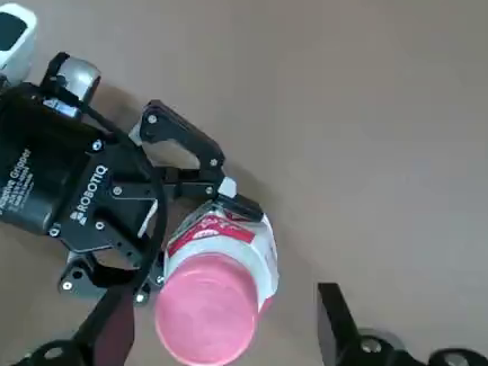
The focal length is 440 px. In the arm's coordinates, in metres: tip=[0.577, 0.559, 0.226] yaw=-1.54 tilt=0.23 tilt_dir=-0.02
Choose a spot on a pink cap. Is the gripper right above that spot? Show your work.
Pink cap: pixel (206, 309)
Where the gripper would land: (229, 288)
Offset right in the image ≈ -0.008 m
Offset up in the image ≈ -0.008 m
Image right, in the arm's axes = (cos(yaw), sin(yaw)) = (cos(-1.54), sin(-1.54)) = (0.031, -1.000)
Image up, in the arm's axes = (-sin(yaw), cos(yaw)) = (1.000, 0.031)
Move = offset right * image right + offset up * image up = -0.008 * (0.031, -1.000) + (-0.008) * (1.000, 0.031) = (-0.008, 0.008) m
Goal = tip + move = (0.577, 0.559) + (-0.008, 0.008) = (0.569, 0.567) m
Distance to move = sqrt((-0.008)^2 + 0.008^2) = 0.011 m
Lined up (within 0.02 m)? 0.011 < 0.02, so yes
